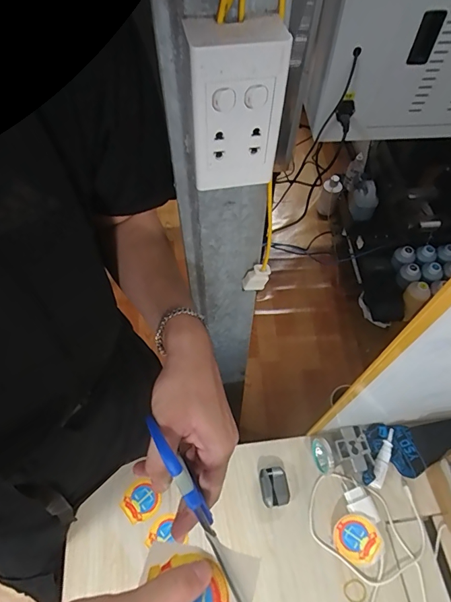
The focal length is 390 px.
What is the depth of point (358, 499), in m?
0.64
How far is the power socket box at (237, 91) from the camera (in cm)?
30.9
